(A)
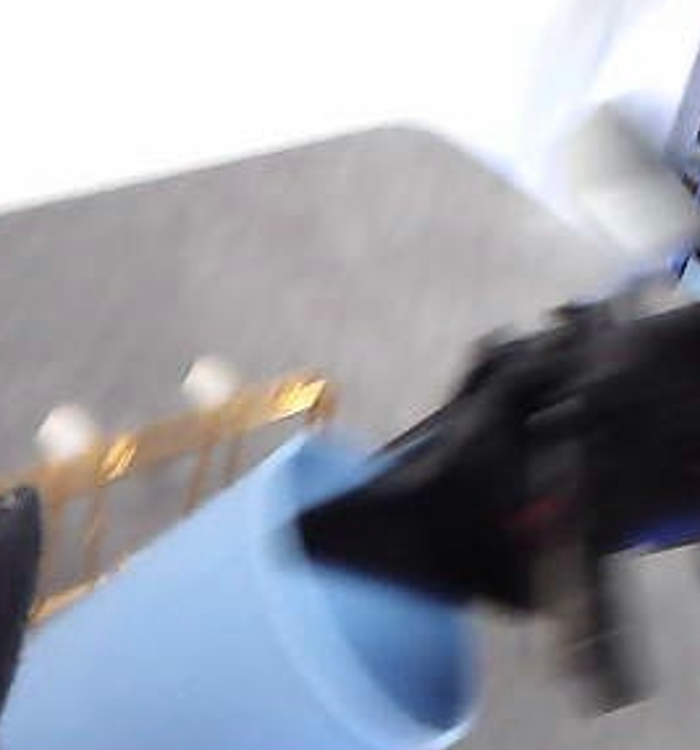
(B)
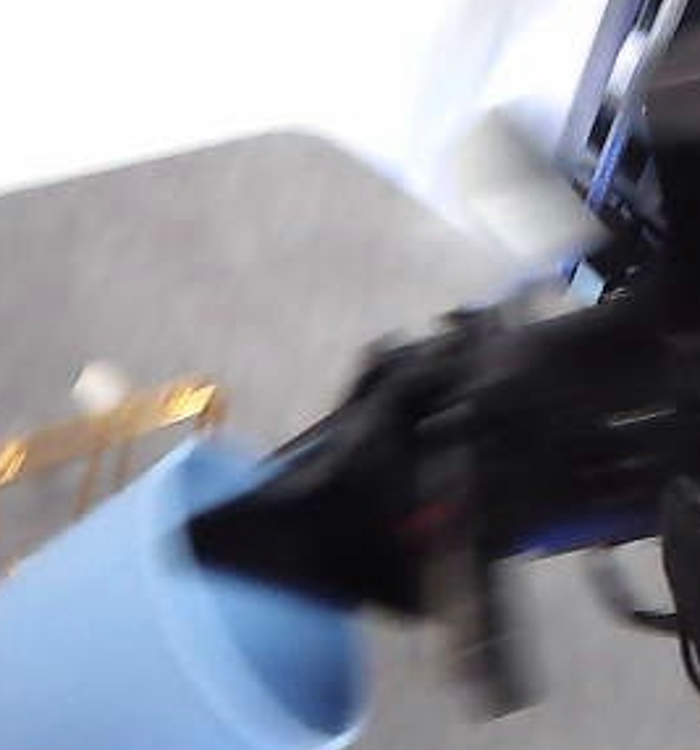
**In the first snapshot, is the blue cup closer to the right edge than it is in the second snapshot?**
Yes

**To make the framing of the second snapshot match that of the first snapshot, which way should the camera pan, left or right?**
Left

